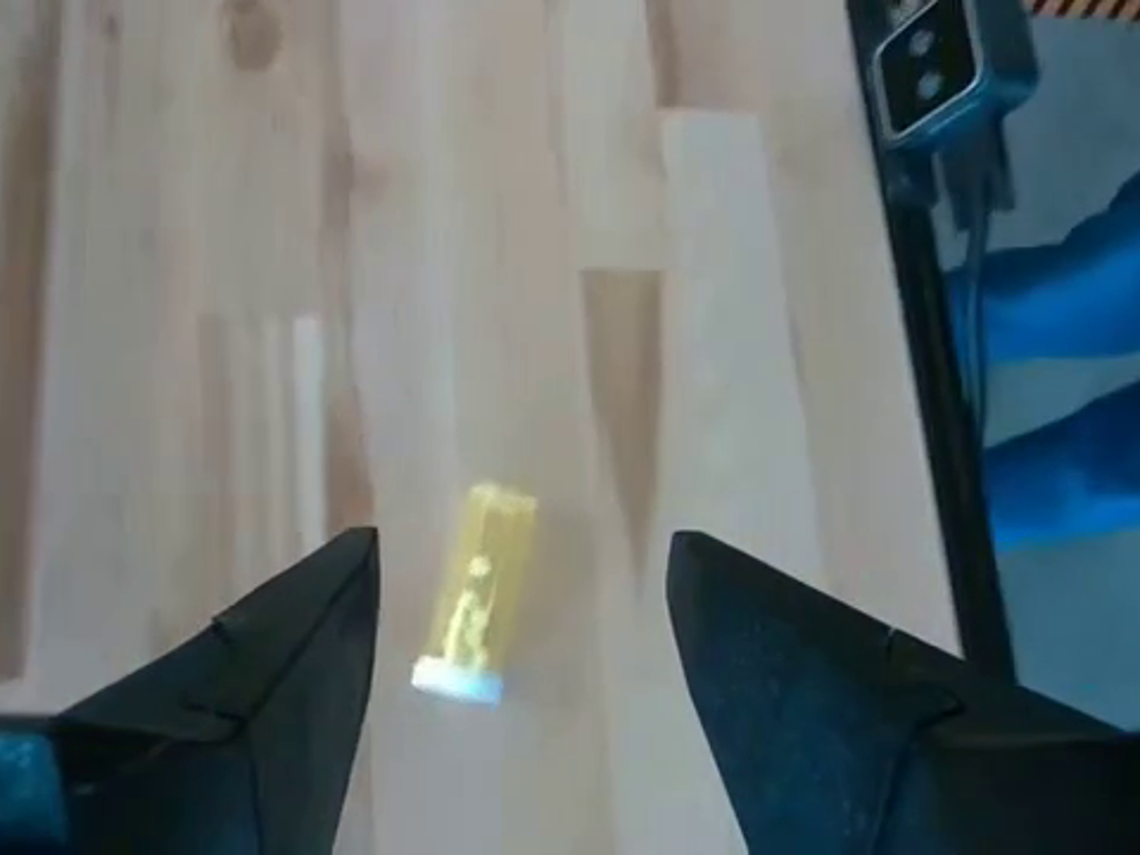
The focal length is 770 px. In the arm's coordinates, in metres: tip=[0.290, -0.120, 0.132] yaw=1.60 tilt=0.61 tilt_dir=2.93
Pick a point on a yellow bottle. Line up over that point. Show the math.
Yellow bottle: at (454, 673)
Where the gripper would land: (426, 600)
Offset right in the picture ≈ 0.009 m
Offset up in the picture ≈ -0.022 m
Picture right, in the arm's axes = (cos(yaw), sin(yaw)) = (cos(1.60), sin(1.60)) = (-0.029, 1.000)
Picture up, in the arm's axes = (-sin(yaw), cos(yaw)) = (-1.000, -0.029)
Move = offset right × picture right + offset up × picture up = 0.009 × (-0.029, 1.000) + (-0.022) × (-1.000, -0.029) = (0.022, 0.010) m
Target = tip + move = (0.290, -0.120) + (0.022, 0.010) = (0.312, -0.110) m
Length of the move = √(0.022² + 0.010²) = 0.024 m
Lined up before moving (within 0.02 m)? 0.024 ≥ 0.02, so no
